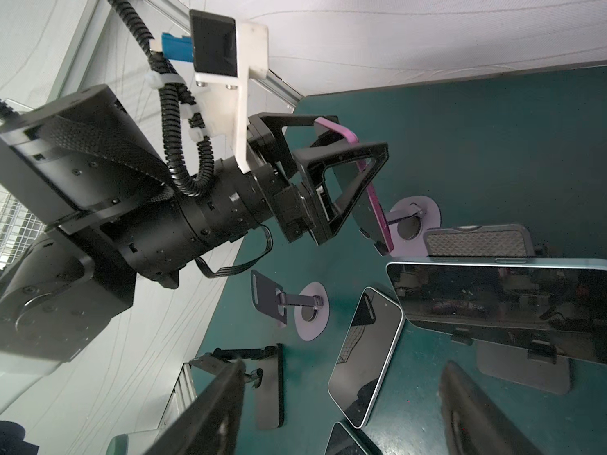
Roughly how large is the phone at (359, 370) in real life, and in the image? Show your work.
Physical span ~ 14.8 cm
Opposite edges: (343, 413), (387, 297)
Apparent span = sqrt((387 - 343)**2 + (413 - 297)**2) = 124 px
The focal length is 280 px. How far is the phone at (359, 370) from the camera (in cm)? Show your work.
Depth = focal length * physical span / apparent span = 280 * 14.8 / 124 = 33.4 cm
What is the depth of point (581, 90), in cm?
27.3
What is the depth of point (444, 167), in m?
0.36
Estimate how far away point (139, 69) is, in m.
0.55
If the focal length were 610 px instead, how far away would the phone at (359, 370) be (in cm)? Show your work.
Depth = focal length * physical span / apparent span = 610 * 14.8 / 124 = 72.8 cm
